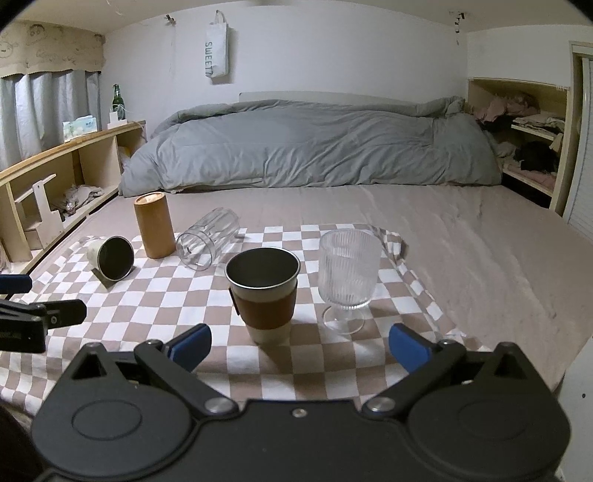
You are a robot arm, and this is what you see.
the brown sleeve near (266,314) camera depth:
297 millimeters
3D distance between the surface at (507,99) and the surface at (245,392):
1913 millimeters
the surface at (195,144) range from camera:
1059 millimeters
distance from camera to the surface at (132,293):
408 millimeters
